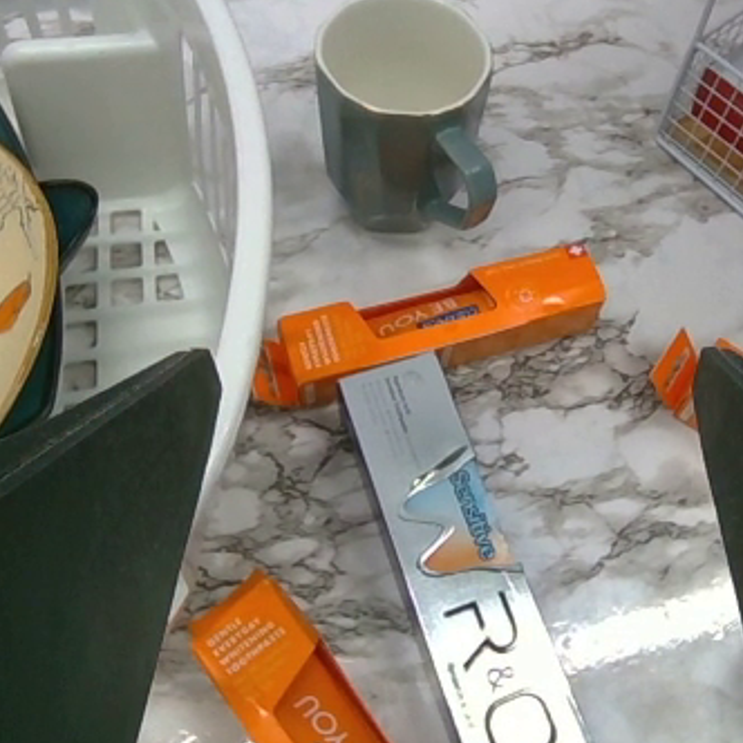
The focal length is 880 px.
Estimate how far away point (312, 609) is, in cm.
37.6
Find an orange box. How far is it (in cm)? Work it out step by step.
Position in the image: (262, 652)
Edge pixels: (251, 734), (342, 672)
Size in the image = sqrt((342 - 251)^2 + (734 - 672)^2) = 110 px
True size ≈ 4.2 cm
Distance = focal length * true size / size in the image = 880 * 4.2 / 110 = 33.6 cm
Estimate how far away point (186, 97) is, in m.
0.428
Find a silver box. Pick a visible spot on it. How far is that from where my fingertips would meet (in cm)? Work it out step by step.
Where the fingertips would meet: at (447, 370), depth ≈ 14.9 cm
Silver box: at (515, 719), depth ≈ 32.7 cm
Forward = object depth - fingertip depth = 32.7 - 14.9 = 17.8 cm
Right of the fingertips ≈ 1.8 cm
Down from the fingertips ≈ 15.4 cm
Straight-line distance = sqrt(forward^2 + right^2 + down^2) = sqrt(17.8^2 + 1.8^2 + 15.4^2) = 23.6 cm
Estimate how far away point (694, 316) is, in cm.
48.3
